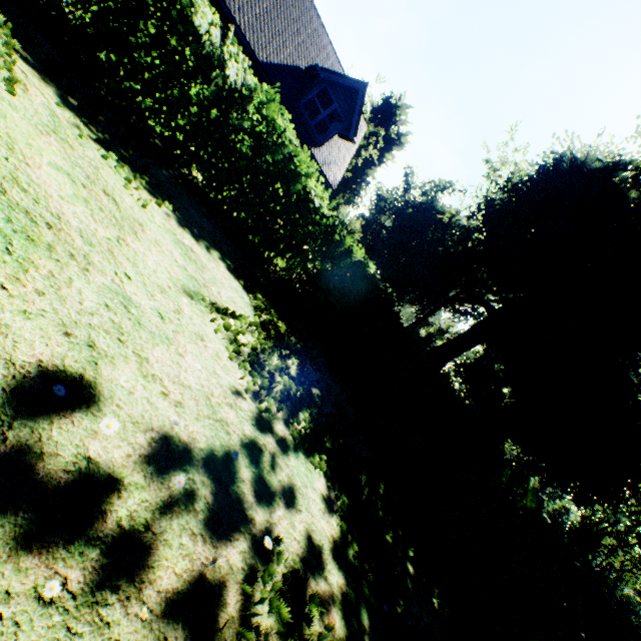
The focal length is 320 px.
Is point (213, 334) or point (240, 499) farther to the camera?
point (213, 334)

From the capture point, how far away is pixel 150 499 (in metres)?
1.83

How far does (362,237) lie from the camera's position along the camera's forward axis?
215 feet

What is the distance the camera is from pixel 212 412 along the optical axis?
110 inches

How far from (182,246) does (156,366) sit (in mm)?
2409

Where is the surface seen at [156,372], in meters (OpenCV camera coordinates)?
(-1.26, 0.40, 2.47)

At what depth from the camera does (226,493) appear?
236 centimetres

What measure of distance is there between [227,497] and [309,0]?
22.1m

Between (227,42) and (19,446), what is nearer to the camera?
(19,446)

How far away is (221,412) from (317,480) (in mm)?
1610

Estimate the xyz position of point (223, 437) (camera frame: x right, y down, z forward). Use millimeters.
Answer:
(-819, 989, 2717)

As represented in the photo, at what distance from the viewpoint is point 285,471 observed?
128 inches

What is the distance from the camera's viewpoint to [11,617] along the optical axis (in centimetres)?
115

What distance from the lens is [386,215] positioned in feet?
200

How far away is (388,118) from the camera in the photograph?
47062 mm

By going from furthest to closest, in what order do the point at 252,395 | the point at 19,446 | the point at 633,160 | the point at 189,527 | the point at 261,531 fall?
1. the point at 633,160
2. the point at 252,395
3. the point at 261,531
4. the point at 189,527
5. the point at 19,446

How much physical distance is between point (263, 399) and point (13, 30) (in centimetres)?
530

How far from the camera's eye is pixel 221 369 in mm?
3361

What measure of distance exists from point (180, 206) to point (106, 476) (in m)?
4.53

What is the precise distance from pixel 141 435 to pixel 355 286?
6.94 metres

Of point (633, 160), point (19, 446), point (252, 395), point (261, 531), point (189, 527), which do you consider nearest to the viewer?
point (19, 446)

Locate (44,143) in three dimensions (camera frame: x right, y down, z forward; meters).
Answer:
(-2.57, -1.65, 2.99)

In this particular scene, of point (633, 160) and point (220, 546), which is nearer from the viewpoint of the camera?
point (220, 546)
